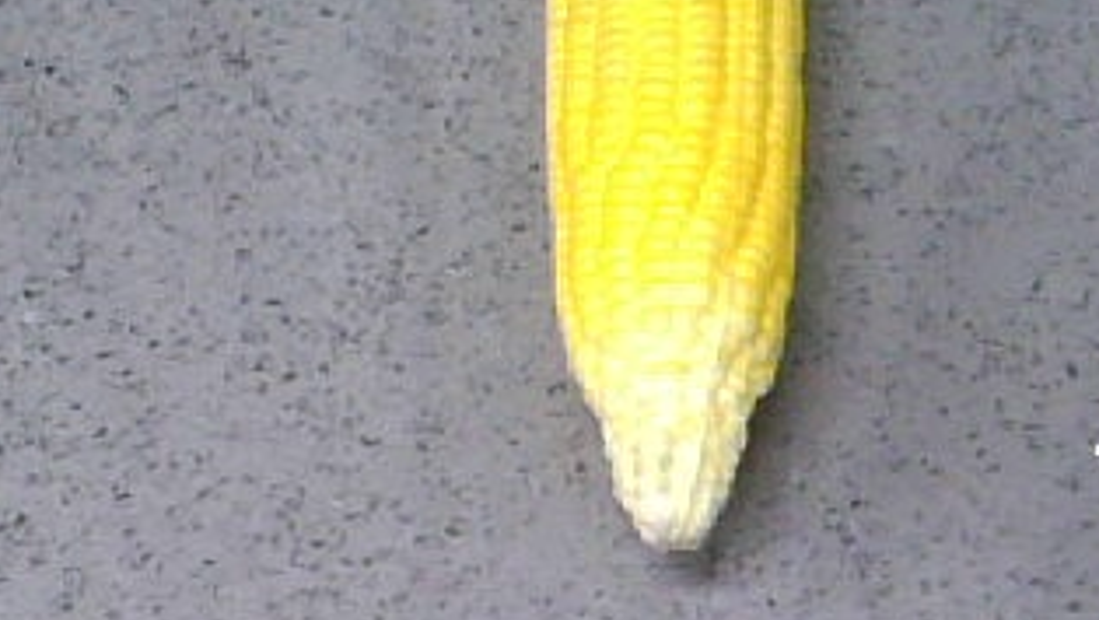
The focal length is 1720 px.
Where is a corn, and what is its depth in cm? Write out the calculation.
Position in the image: (677, 110)
Edge pixels: (547, 155), (806, 155)
Apparent size = 806 - 547 = 259 px
Actual size ≈ 4.7 cm
Distance from the camera = focal length * actual size / apparent size = 1720 * 4.7 / 259 = 31.2 cm
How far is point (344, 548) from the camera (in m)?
0.312
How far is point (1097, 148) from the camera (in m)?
0.361
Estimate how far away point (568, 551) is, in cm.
31.1
